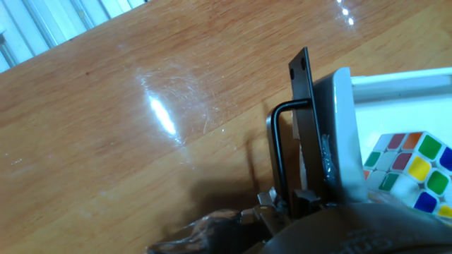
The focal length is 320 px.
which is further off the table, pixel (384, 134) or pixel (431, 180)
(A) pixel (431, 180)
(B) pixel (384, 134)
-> A
